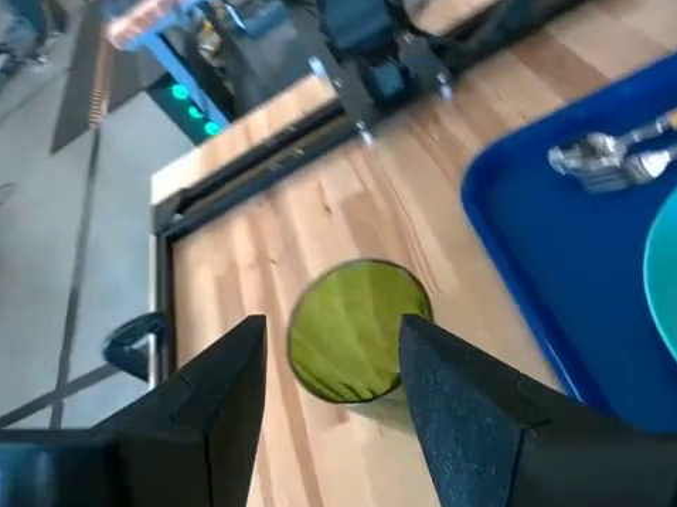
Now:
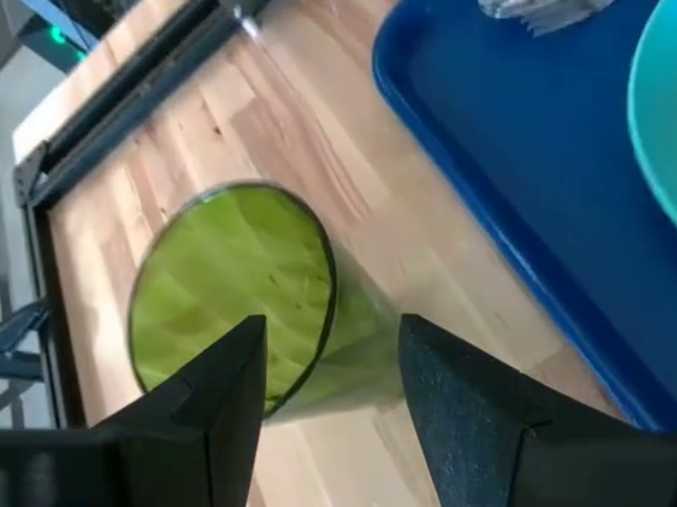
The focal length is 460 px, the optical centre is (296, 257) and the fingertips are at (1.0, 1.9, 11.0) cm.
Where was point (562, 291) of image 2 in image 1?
[574, 371]
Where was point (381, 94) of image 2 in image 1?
[464, 208]
